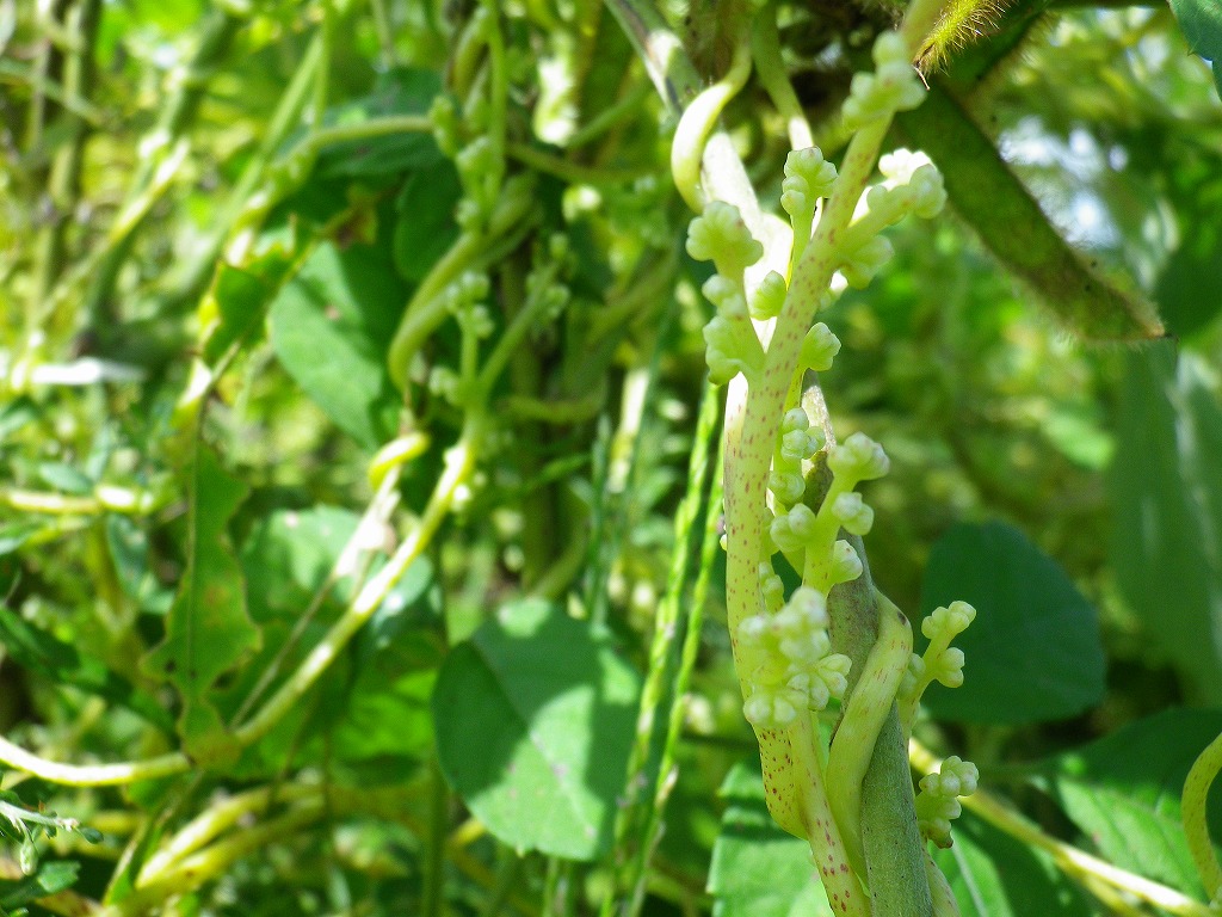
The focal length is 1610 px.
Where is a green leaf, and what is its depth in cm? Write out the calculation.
Position in the image: (205, 607)
Opposite edges: (196, 758), (215, 457)
Span in pixels = √((215 − 196)² + (758 − 457)²) = 302 px
True span ≈ 4.9 cm
Depth = focal length × true span ÷ span in pixels = 1610 × 4.9 ÷ 302 = 26.1 cm
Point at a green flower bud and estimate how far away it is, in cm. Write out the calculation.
Position in the image: (883, 85)
Opposite edges: (856, 129), (906, 49)
Span in pixels = √((906 − 856)² + (129 − 49)²) = 94 px
True span ≈ 1.0 cm
Depth = focal length × true span ÷ span in pixels = 1610 × 1.0 ÷ 94 = 17.1 cm
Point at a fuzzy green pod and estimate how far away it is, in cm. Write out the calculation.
Position in the image: (1020, 225)
Opposite edges: (915, 110), (1125, 340)
Span in pixels = √((1125 − 915)² + (340 − 110)²) = 311 px
True span ≈ 4.4 cm
Depth = focal length × true span ÷ span in pixels = 1610 × 4.4 ÷ 311 = 22.8 cm
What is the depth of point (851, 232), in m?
0.182
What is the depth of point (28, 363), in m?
0.326
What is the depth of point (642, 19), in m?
0.230
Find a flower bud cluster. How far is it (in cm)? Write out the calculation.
Position in the image: (728, 291)
Opposite edges: (718, 201), (735, 374)
Span in pixels = √((735 − 718)² + (374 − 201)²) = 174 px
True span ≈ 2.0 cm
Depth = focal length × true span ÷ span in pixels = 1610 × 2.0 ÷ 174 = 18.5 cm
